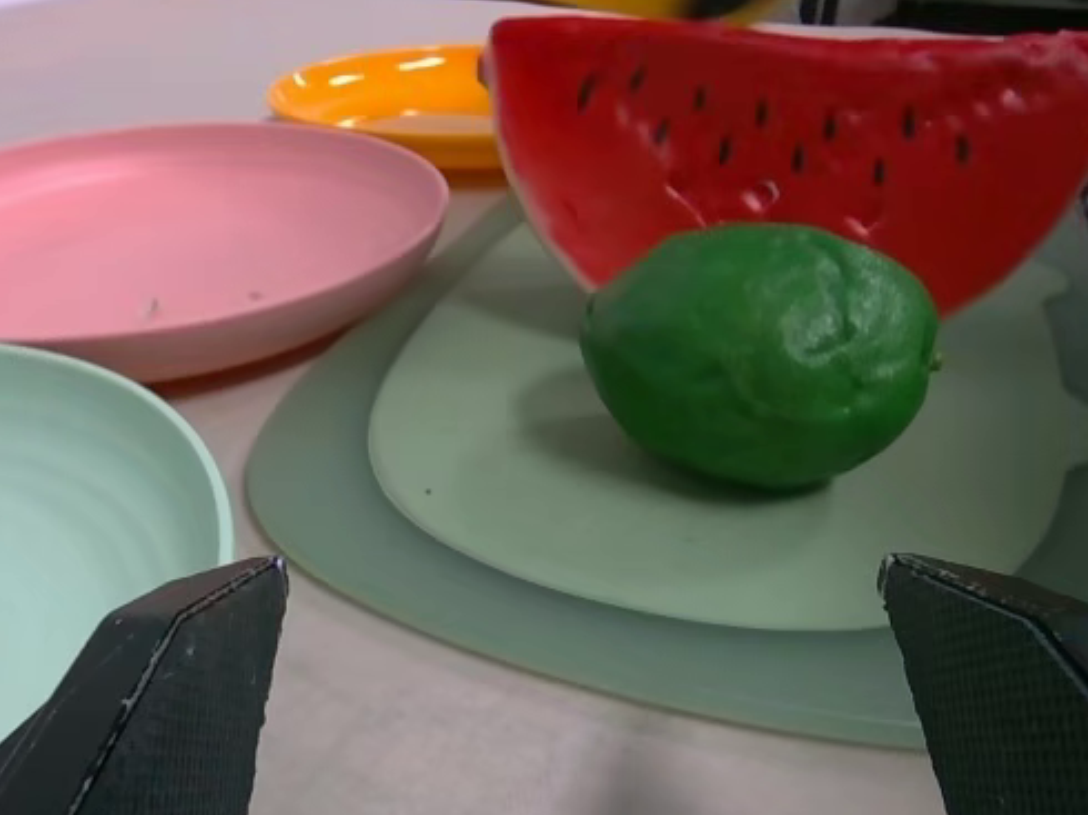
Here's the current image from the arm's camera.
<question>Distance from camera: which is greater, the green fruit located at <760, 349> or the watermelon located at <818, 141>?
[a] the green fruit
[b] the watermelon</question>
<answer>[b] the watermelon</answer>
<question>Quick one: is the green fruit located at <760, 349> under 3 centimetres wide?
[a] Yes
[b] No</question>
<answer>[b] No</answer>
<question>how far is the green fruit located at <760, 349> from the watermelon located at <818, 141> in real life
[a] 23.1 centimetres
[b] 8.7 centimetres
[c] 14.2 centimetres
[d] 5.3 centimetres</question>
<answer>[b] 8.7 centimetres</answer>
